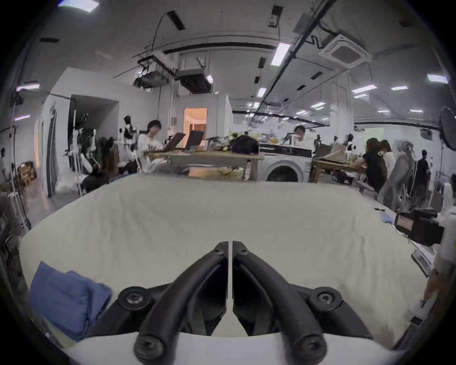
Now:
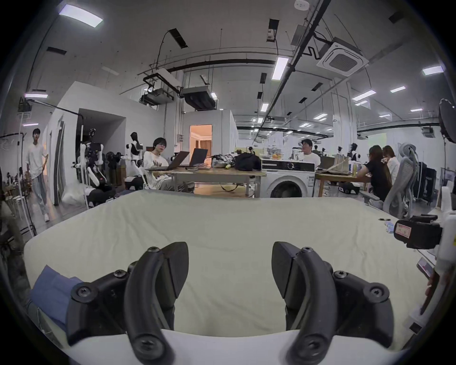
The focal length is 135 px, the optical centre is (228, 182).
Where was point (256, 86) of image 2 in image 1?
[254, 71]
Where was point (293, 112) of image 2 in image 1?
[290, 99]
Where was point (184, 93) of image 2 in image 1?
[179, 76]
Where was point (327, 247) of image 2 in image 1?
[327, 231]
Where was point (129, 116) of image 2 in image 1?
[122, 99]
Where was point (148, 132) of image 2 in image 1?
[141, 115]
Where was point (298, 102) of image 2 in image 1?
[296, 89]
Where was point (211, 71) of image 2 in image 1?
[208, 54]
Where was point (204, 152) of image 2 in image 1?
[200, 134]
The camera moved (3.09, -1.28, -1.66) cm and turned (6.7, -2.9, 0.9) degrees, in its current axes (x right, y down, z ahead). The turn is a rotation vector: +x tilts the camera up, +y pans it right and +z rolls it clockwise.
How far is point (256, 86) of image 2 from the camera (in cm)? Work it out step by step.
Same point in image 1: (254, 71)
Lens distortion: too large to triangulate
Depth ≈ 646.3 cm
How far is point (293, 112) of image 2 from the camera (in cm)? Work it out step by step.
Same point in image 1: (290, 99)
Lens distortion: too large to triangulate
Depth ≈ 739.7 cm
